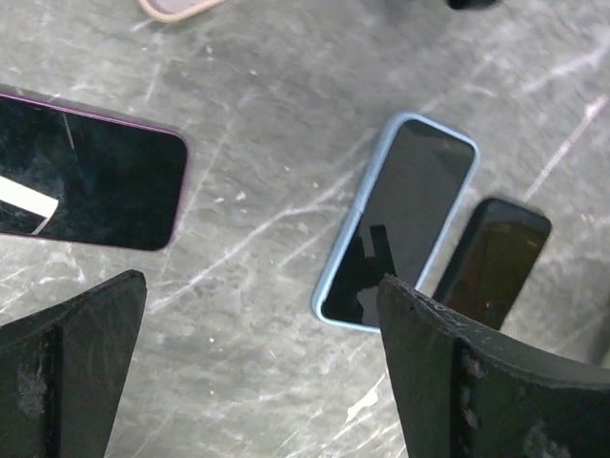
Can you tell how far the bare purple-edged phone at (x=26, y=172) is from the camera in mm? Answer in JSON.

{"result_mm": 199}

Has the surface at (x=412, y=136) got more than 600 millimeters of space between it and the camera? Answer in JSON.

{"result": false}

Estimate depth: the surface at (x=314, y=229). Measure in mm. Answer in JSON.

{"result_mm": 277}

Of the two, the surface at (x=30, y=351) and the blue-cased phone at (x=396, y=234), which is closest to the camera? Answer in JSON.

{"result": "surface at (x=30, y=351)"}

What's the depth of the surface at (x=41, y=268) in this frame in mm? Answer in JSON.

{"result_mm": 223}

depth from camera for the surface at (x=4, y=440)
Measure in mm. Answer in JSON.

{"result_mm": 70}

